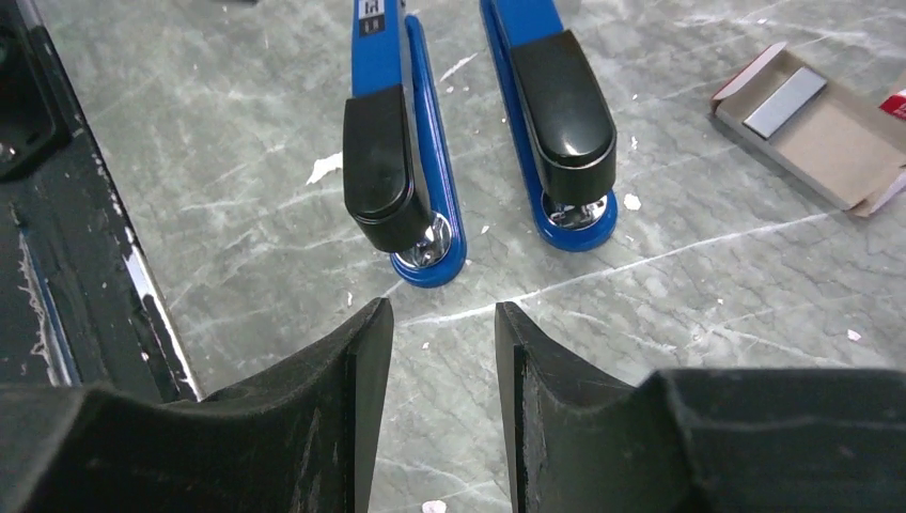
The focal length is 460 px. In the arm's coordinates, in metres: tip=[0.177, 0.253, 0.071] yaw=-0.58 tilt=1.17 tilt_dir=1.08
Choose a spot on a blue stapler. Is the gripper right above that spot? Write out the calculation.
Blue stapler: at (558, 112)
Where the gripper would land: (479, 336)
Offset right in the picture ≈ 0.041 m
Offset up in the picture ≈ 0.067 m
Picture right, in the arm's axes = (cos(yaw), sin(yaw)) = (cos(-0.58), sin(-0.58)) = (0.836, -0.548)
Picture up, in the arm's axes = (-sin(yaw), cos(yaw)) = (0.548, 0.836)
Move = offset right × picture right + offset up × picture up = 0.041 × (0.836, -0.548) + 0.067 × (0.548, 0.836) = (0.071, 0.034) m
Goal = tip + move = (0.177, 0.253) + (0.071, 0.034) = (0.248, 0.287) m
Distance to move = √(0.071² + 0.034²) = 0.079 m
Lined up (within 0.02 m)? 0.079 ≥ 0.02, so no
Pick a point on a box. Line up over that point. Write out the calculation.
Box: at (838, 144)
Where the gripper would land: (479, 336)
Offset right in the picture ≈ 0.158 m
Offset up in the picture ≈ 0.076 m
Picture right, in the arm's axes = (cos(yaw), sin(yaw)) = (cos(-0.58), sin(-0.58)) = (0.836, -0.548)
Picture up, in the arm's axes = (-sin(yaw), cos(yaw)) = (0.548, 0.836)
Move = offset right × picture right + offset up × picture up = 0.158 × (0.836, -0.548) + 0.076 × (0.548, 0.836) = (0.174, -0.023) m
Goal = tip + move = (0.177, 0.253) + (0.174, -0.023) = (0.351, 0.230) m
Distance to move = √(0.174² + (-0.023)²) = 0.176 m
Already lined up (within 0.02 m)? 0.176 ≥ 0.02, so no
